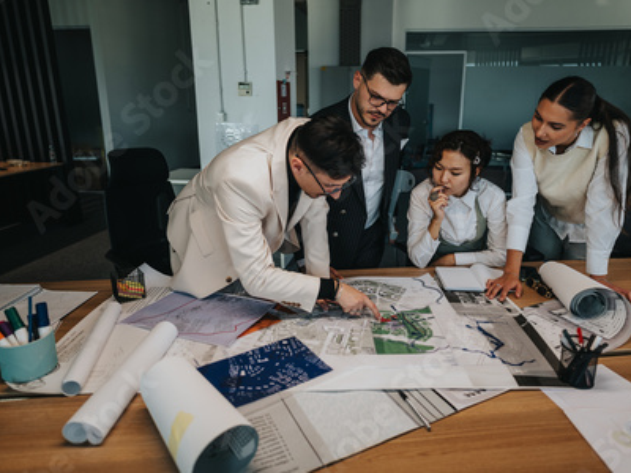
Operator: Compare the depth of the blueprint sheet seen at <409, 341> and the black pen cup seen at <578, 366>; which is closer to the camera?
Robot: the black pen cup
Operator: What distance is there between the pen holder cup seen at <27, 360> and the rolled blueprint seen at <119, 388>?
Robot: 22.2 cm
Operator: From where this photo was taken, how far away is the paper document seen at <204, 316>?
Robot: 128.6 cm
